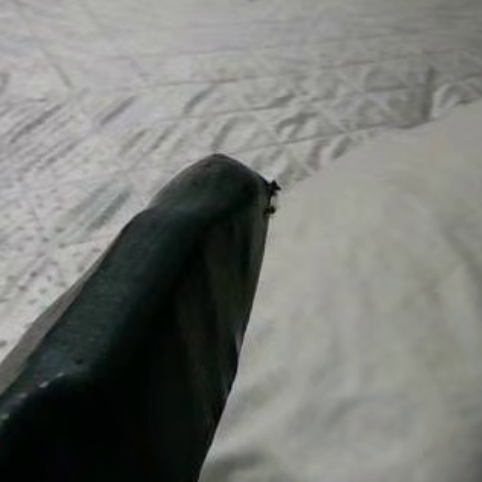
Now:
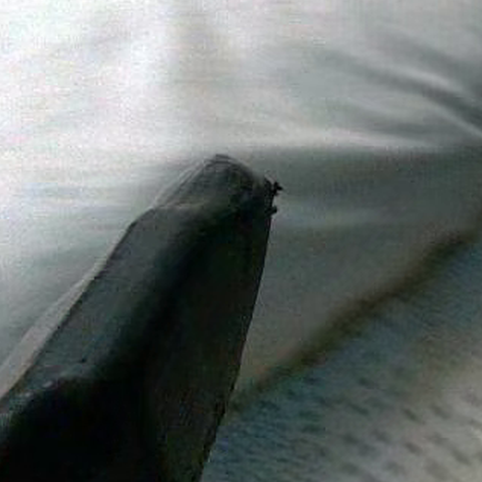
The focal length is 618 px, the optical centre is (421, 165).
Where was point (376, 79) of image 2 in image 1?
out of view
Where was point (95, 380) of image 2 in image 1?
on the gripper
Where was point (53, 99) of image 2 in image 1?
[420, 341]
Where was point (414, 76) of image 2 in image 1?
out of view
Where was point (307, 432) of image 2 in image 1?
out of view
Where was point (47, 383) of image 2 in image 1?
on the gripper
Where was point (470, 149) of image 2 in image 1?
out of view
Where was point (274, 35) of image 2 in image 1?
out of view
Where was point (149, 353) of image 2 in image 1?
on the gripper
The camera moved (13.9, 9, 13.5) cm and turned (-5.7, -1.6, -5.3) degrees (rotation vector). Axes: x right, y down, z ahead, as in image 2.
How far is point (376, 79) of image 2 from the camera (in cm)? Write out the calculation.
In image 1: out of view, so can't triangulate
Estimated depth ~ 29.9 cm
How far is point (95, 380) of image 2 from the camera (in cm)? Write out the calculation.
In image 1: it moves with the camera, so can't triangulate
Estimated depth ~ 5.5 cm
